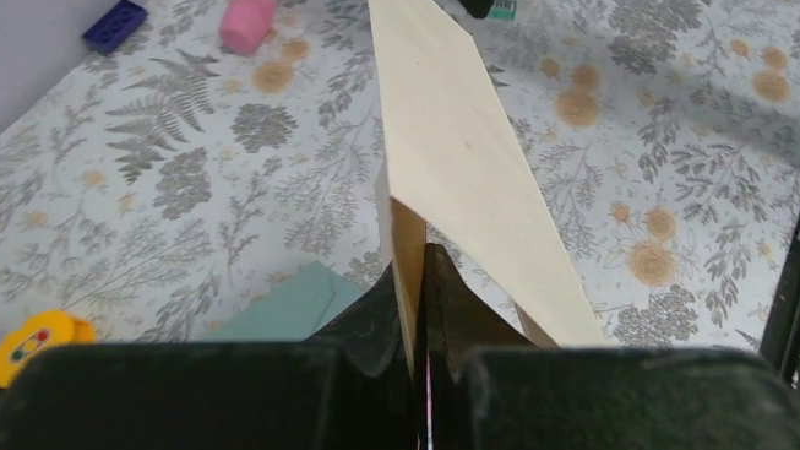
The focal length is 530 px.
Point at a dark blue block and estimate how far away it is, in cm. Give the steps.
Position in the image: (116, 25)
Opposite edges: (91, 48), (138, 6)
Apparent span = √((138 - 91)² + (48 - 6)²) = 63 px
Actual span ≈ 6.8 cm
Depth = focal length · actual span / apparent span = 530 · 6.8 / 63 = 57.2 cm
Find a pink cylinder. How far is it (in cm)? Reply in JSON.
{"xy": [246, 23], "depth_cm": 52.5}
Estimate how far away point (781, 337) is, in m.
0.458
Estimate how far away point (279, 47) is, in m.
0.560
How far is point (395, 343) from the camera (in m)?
0.079
